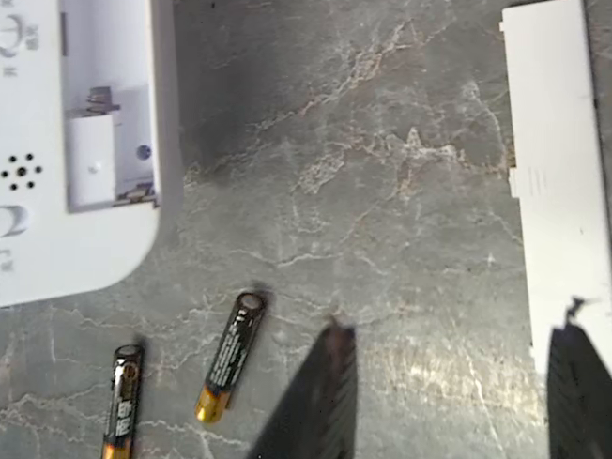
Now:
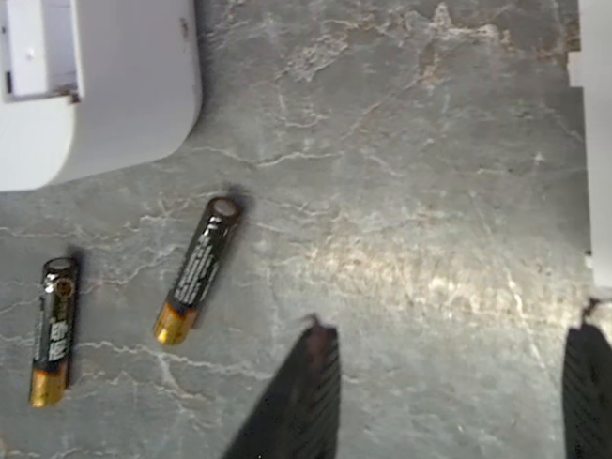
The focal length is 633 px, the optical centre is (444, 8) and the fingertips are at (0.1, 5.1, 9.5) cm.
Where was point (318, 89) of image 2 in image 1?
[322, 200]
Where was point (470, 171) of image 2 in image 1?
[438, 270]
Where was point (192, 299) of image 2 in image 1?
[224, 382]
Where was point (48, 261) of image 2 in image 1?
[119, 347]
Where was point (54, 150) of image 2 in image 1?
[135, 251]
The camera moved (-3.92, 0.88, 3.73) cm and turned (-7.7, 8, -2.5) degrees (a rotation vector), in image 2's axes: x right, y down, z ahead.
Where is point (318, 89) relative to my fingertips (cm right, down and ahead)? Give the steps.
In image 1: (322, 200)
Lens distortion: small
With the camera's turn undone = (322, 200) rotated by (7.7, -8, 2.5) degrees = (226, 108)
Disparity in x = 226 - 318 = -92 px
Pixels from centre = 226 - 444 = -218 px
Depth = (focal length * move right - pixels from centre * move ahead) / disparity = (633 * (-3.92) - (-218) * 3.73) / (-92) = (-2481.36 - (-813.14)) / (-92) = -1668.22 / (-92) = 18.1 cm
Right of the camera = (x - centre x) * depth / focal length = (318 - 444) * 18.1 / 633 = -3.6 cm
Down from the camera = (y - centre y) * depth / focal length = (89 - 8) * 18.1 / 633 = 2.3 cm
From the fingertips = (right, down, depth) - fingertips = (-3.6, 2.3, 18.1) - (0.1, 5.1, 9.5) = (-3.7, -2.8, 8.6) cm
Between the fingers? no
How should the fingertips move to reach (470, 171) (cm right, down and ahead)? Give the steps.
In image 1: (438, 270)
Lens distortion: small
With the camera's turn undone = (438, 270) rotated by (7.7, -8, 2.5) degrees = (342, 175)
Disparity in x = 342 - 470 = -128 px
Pixels from centre = 342 - 444 = -102 px
Depth = (focal length * move right - pixels from centre * move ahead) / disparity = (633 * (-3.92) - (-102) * 3.73) / (-128) = (-2481.36 - (-380.46)) / (-128) = -2100.9 / (-128) = 16.4 cm
Right of the camera ≈ 0.7 cm
Down from the camera ≈ 3.9 cm
From the fingertips = (right, down, depth) - fingertips = (0.7, 3.9, 16.4) - (0.1, 5.1, 9.5) = (0.6, -1.2, 6.9) cm
Between the fingers? no
